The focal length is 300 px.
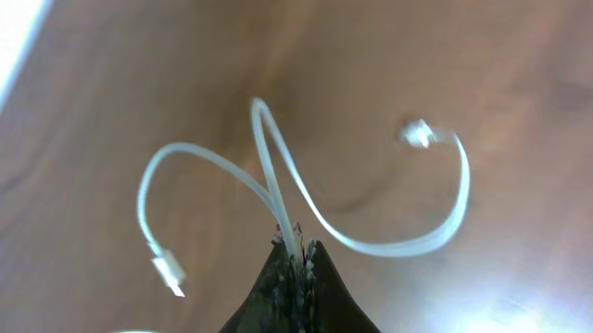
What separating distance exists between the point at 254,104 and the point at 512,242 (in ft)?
0.797

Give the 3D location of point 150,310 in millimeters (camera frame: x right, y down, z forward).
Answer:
(-139, 141, 290)

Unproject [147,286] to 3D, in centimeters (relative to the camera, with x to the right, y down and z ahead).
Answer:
(-14.4, 11.9, 29.3)

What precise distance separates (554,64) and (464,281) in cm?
18.3

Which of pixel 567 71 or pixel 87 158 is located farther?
pixel 87 158

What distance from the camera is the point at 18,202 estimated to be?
0.347m

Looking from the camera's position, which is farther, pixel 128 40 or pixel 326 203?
pixel 128 40

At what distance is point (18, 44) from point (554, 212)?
1.948ft

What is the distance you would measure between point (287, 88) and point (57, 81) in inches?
11.27

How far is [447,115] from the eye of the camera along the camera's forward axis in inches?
9.69

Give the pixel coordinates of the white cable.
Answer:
(275,190)

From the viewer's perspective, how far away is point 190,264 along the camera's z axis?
28.5 cm

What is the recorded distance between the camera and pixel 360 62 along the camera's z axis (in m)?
0.269

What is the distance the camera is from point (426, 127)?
24.9 cm

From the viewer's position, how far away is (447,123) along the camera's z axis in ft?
0.805

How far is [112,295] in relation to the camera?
302mm

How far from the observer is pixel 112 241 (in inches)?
12.18
